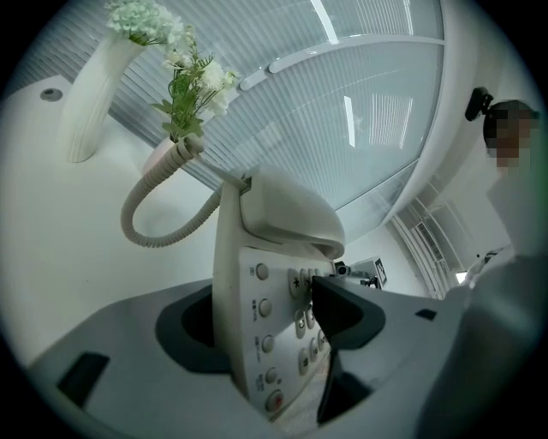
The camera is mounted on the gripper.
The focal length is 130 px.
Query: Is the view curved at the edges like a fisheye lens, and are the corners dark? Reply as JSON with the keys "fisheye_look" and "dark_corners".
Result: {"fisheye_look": true, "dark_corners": true}
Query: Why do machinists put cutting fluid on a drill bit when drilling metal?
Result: It cools and lubricates the bit, so it cuts more cleanly and lasts longer.
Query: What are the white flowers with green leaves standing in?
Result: A vase
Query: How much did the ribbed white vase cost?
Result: I can't tell what the vase cost from a photo.
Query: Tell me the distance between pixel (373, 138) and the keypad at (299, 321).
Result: ~89.8 cm
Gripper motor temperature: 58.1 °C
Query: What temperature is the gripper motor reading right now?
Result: 58.1 °C
